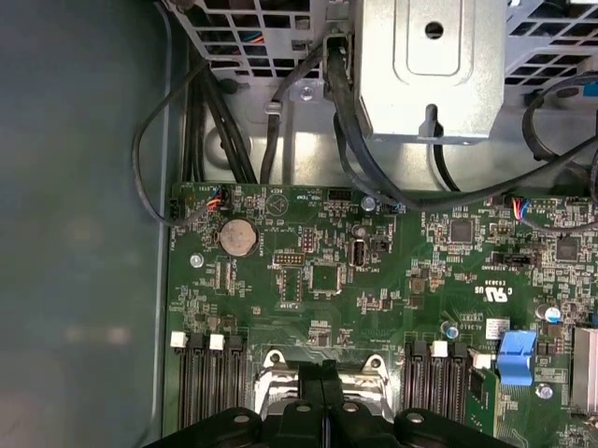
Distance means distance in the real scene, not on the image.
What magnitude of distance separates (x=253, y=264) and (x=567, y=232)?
17.3 cm

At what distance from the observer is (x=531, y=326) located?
0.662 ft

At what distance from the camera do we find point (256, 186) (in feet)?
0.683

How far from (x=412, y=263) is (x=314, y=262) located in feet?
0.177

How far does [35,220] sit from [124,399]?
0.100 m

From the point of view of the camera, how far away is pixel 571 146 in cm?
21.5

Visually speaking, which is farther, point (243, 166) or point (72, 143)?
point (243, 166)

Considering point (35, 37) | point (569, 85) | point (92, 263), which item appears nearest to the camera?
point (35, 37)

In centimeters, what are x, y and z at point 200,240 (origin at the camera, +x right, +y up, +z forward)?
(-5.4, -0.7, 20.9)

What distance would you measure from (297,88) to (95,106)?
11.5cm

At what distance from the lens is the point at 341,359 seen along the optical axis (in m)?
0.205

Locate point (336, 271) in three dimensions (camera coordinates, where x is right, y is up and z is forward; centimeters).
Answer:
(2.2, -2.4, 20.6)

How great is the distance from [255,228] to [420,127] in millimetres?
106

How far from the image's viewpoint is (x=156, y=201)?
194 mm

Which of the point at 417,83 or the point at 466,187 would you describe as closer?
the point at 417,83

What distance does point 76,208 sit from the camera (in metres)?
0.131

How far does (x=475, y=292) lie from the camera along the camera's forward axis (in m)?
0.203

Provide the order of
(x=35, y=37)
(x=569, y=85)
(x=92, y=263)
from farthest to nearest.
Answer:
(x=569, y=85) > (x=92, y=263) > (x=35, y=37)

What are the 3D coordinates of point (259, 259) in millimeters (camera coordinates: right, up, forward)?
(-21, -18, 207)

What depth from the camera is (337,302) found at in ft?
0.675

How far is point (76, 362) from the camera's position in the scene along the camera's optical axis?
133 millimetres

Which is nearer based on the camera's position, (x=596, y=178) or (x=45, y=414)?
(x=45, y=414)

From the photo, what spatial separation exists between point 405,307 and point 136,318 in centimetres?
14.0
